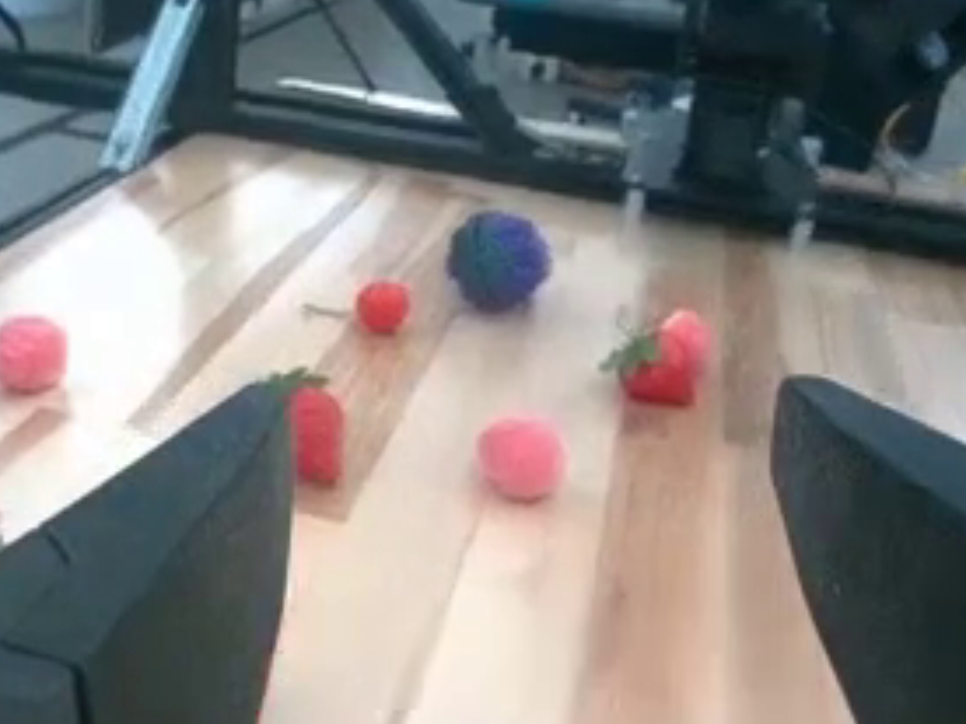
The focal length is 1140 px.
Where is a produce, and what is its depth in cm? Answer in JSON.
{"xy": [519, 452], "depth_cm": 42.1}
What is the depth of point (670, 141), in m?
0.78
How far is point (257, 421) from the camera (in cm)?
9.5
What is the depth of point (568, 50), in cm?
112.7
